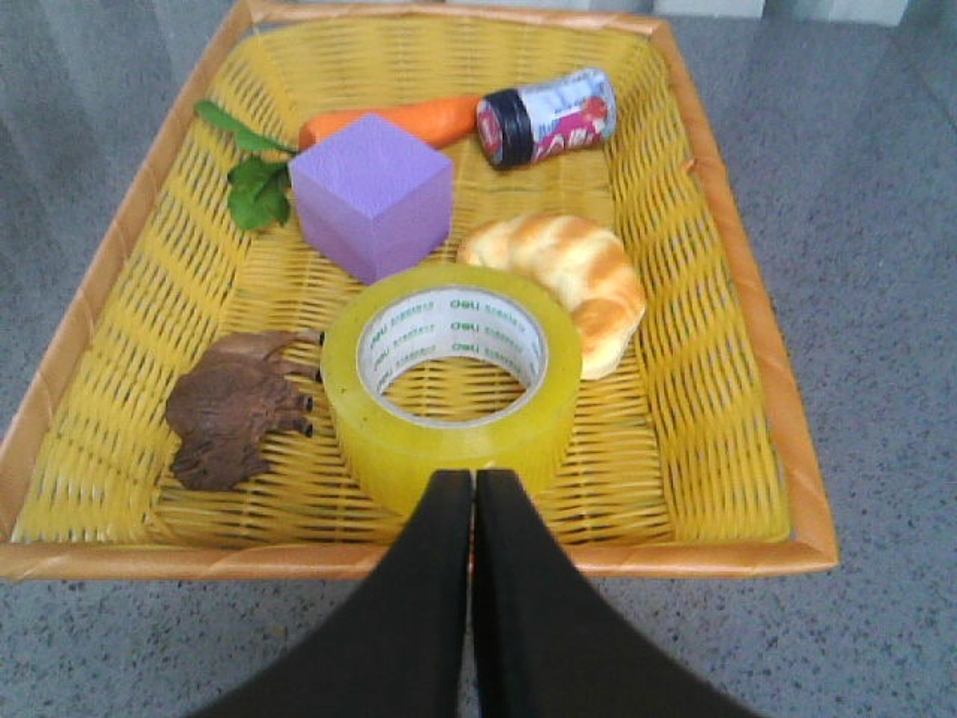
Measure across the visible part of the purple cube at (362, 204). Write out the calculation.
Actual span ≈ 9.0 cm
Opposite edges: (306, 236), (449, 157)
Apparent span = sqrt((449 - 306)^2 + (236 - 157)^2) = 163 px
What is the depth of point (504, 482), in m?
0.107
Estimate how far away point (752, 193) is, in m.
0.476
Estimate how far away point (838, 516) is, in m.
0.327
